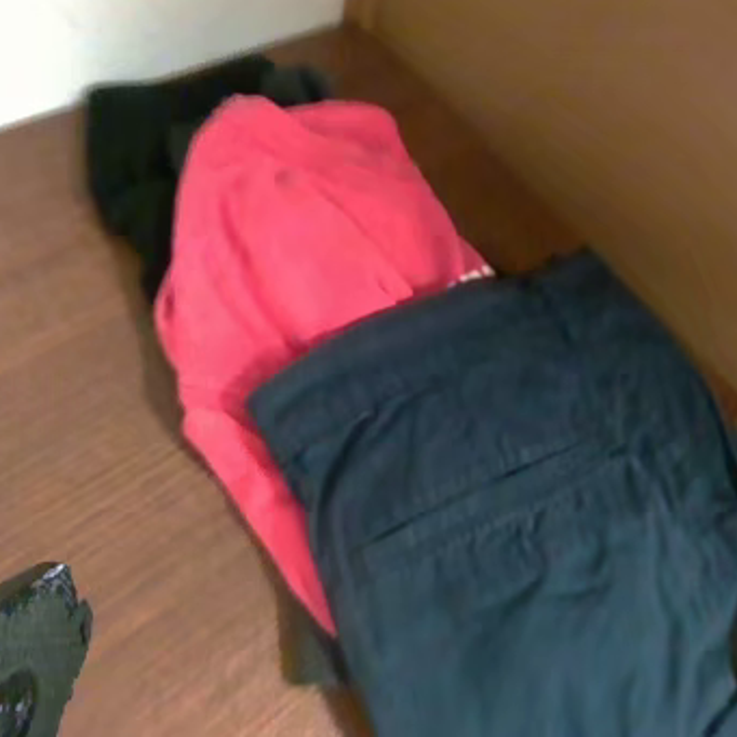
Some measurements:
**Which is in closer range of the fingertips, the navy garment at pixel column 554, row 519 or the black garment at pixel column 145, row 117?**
Closest is the navy garment.

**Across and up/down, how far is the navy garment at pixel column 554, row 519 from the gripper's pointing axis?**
Shift 2.6 inches to the right and 5.3 inches down.

